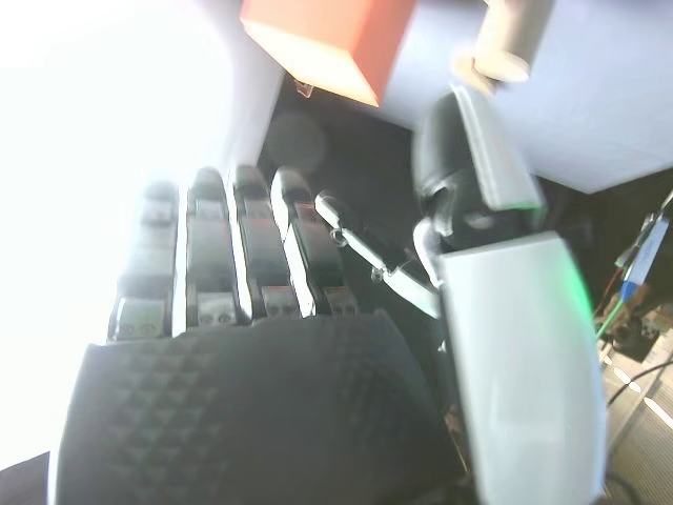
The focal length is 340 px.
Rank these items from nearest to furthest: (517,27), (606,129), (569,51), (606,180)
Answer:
(517,27)
(569,51)
(606,129)
(606,180)

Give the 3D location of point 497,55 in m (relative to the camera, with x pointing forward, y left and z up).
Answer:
(0.212, -0.105, 0.142)

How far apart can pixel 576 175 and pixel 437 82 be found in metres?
0.343

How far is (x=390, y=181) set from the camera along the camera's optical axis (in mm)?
848

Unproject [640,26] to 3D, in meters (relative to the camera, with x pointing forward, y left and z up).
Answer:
(0.224, -0.220, 0.178)

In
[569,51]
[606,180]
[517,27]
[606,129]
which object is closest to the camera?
[517,27]

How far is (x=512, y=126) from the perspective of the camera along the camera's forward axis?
520mm

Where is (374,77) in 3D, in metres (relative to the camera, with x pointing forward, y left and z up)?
(0.302, -0.033, 0.177)

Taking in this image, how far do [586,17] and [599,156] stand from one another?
1.003 feet

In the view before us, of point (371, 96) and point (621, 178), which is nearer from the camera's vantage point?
point (371, 96)

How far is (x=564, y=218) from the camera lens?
987 mm

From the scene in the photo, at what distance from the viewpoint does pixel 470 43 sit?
340 mm

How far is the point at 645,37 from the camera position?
231 millimetres

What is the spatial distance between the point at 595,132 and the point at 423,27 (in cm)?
25.9

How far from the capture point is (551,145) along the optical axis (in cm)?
52.2

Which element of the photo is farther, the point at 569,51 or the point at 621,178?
the point at 621,178

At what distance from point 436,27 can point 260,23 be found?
0.193 meters

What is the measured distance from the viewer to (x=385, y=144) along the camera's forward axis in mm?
826

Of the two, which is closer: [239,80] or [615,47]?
[615,47]

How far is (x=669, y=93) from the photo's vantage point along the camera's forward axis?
0.276m

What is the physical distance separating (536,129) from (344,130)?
0.446m

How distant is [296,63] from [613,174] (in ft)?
1.731

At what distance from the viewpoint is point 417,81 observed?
501 mm
